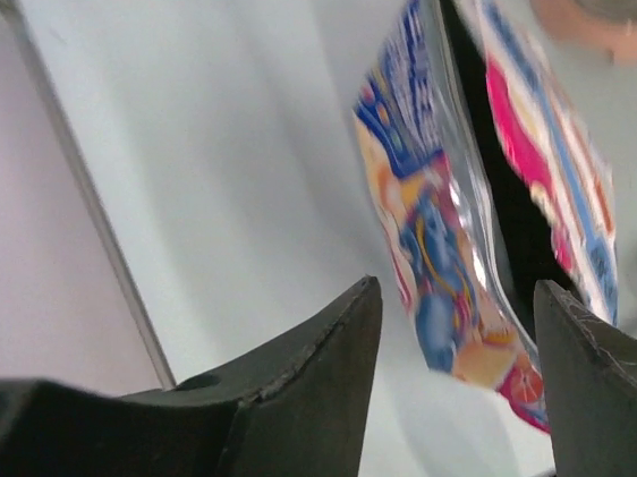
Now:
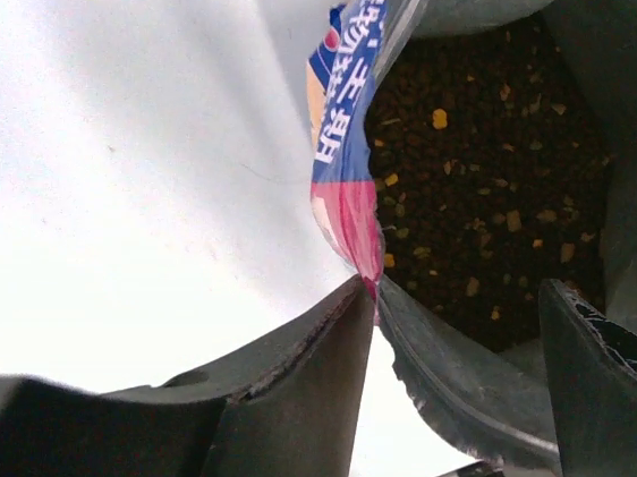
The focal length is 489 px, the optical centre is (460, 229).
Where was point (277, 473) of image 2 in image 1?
on the gripper
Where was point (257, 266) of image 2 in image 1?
hidden
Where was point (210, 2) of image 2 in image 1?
[306, 103]
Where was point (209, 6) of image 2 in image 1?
[306, 105]
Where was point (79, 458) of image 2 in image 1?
on the gripper
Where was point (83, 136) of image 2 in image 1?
[229, 211]
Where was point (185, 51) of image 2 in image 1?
[292, 140]
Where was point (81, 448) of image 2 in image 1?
on the gripper
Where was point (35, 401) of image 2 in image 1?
on the gripper
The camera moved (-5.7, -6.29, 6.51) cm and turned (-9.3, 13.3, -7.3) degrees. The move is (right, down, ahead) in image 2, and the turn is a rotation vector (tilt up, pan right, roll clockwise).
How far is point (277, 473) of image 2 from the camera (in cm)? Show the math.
In image 1: it moves with the camera, so can't triangulate
Estimated depth ≈ 7.3 cm
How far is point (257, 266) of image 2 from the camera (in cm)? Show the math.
In image 1: hidden, so can't triangulate
Estimated depth ≈ 40.2 cm
